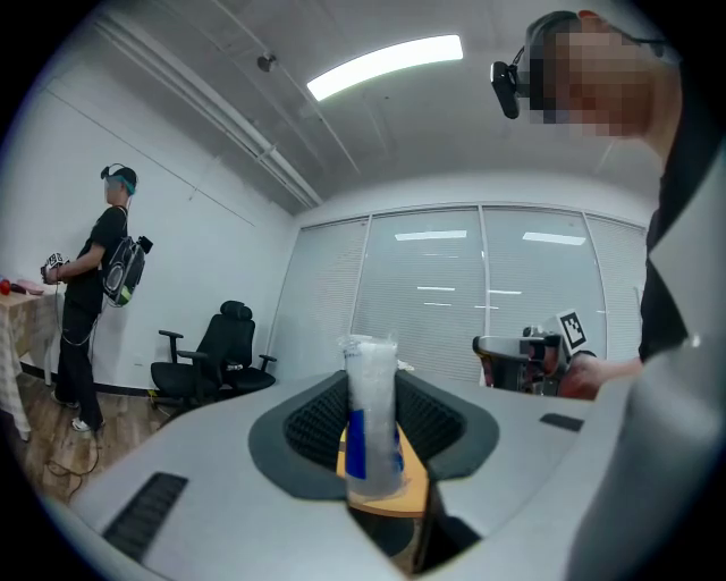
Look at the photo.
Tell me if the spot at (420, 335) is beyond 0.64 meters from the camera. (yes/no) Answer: Yes.
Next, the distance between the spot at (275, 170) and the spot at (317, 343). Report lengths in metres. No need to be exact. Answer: About 2.0 meters.
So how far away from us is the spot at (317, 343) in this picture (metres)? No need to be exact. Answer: About 1.6 meters.
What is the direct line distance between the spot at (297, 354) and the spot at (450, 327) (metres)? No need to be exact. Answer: About 1.5 meters.
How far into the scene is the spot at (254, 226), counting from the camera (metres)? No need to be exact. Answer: About 1.9 meters.
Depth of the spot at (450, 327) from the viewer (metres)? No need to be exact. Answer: About 1.2 meters.
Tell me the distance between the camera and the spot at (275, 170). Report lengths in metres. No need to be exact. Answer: About 1.6 meters.
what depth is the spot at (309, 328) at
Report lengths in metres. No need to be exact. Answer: About 1.7 meters.
